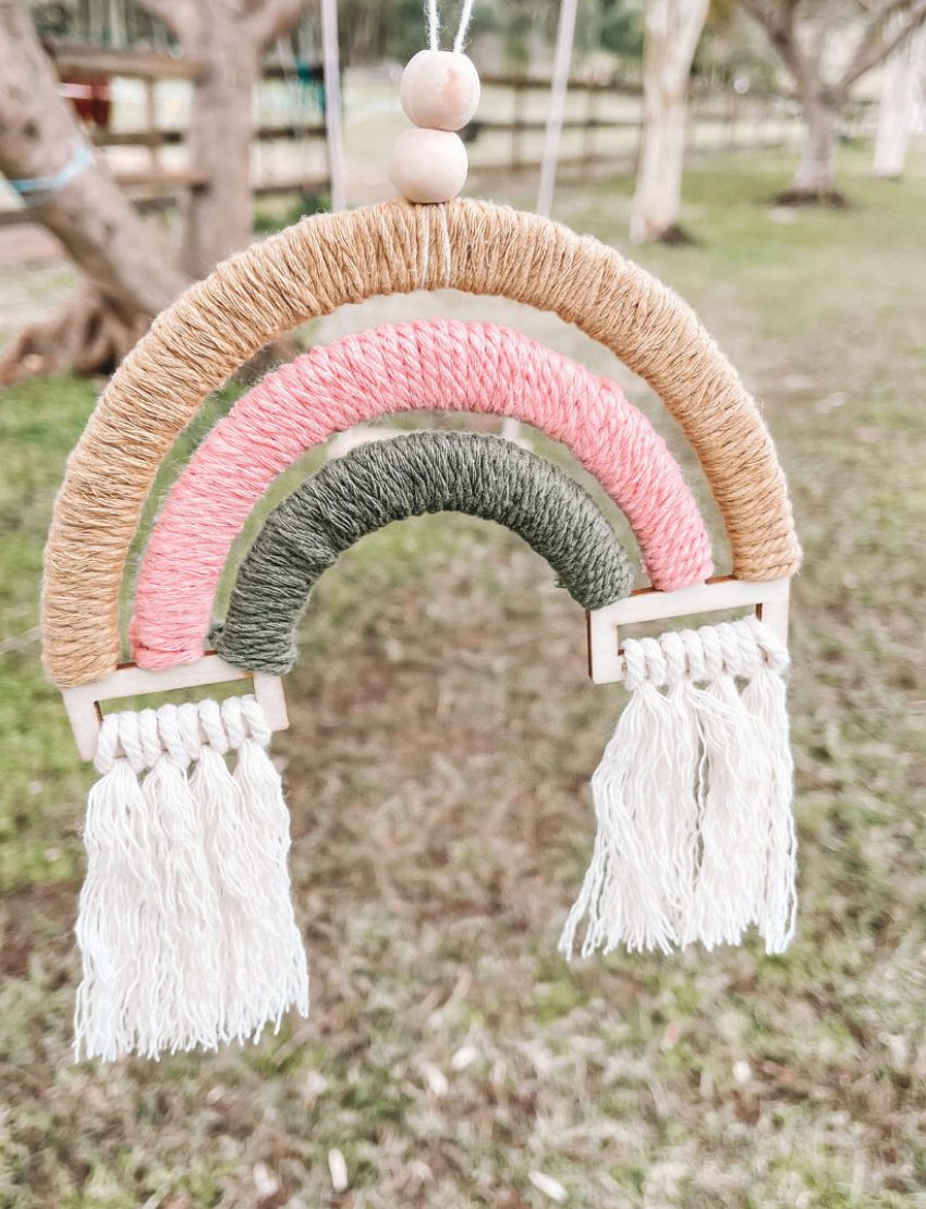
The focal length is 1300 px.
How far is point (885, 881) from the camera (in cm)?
49.1
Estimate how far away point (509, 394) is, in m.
0.34
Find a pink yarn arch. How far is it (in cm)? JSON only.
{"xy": [384, 392], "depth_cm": 33.1}
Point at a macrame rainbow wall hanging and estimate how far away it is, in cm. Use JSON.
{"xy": [174, 761], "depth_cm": 35.4}
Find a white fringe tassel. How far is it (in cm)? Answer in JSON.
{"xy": [186, 886], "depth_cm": 36.8}
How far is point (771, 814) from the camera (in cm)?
40.2
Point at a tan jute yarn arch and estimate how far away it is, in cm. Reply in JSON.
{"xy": [363, 273], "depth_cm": 32.2}
